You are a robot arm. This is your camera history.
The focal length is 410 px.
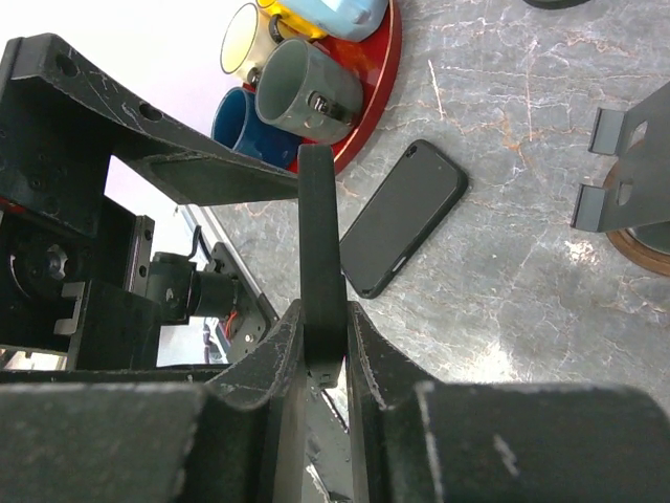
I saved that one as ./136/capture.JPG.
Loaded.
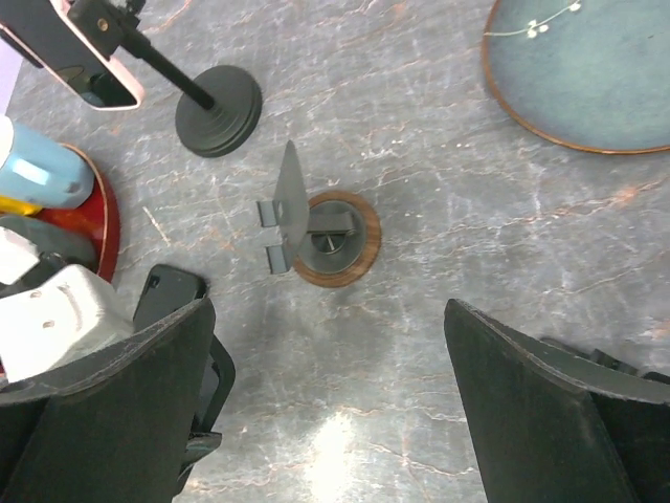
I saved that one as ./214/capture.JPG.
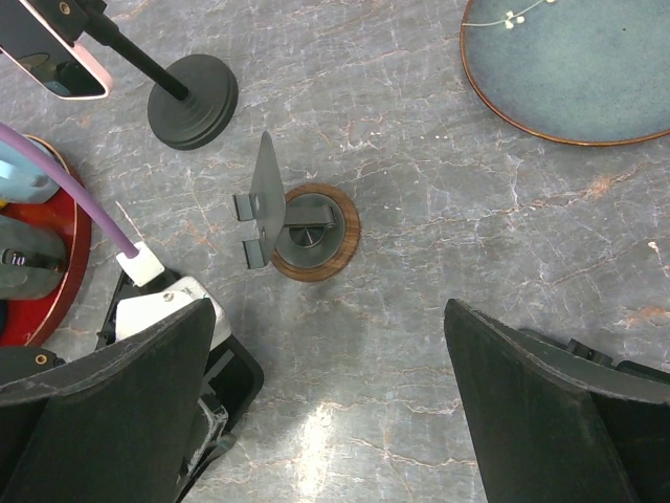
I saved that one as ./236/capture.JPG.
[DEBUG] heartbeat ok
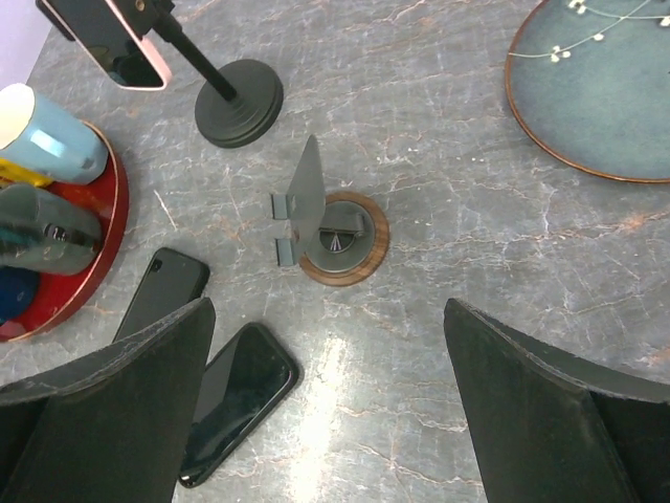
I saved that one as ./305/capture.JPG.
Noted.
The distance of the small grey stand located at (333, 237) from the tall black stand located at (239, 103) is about 20 cm.
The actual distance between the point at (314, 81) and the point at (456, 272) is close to 27 cm.
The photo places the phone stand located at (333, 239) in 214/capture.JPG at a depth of 38 cm.
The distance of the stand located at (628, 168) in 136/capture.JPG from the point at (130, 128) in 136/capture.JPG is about 23 cm.
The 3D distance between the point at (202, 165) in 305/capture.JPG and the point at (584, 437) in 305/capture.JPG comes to 47 cm.
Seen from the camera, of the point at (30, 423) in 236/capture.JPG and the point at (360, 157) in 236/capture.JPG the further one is the point at (360, 157) in 236/capture.JPG.
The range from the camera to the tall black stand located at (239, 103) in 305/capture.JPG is 46 cm.
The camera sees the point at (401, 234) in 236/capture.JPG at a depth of 36 cm.
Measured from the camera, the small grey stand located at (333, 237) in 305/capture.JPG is 38 cm away.
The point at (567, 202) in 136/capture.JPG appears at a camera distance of 28 cm.
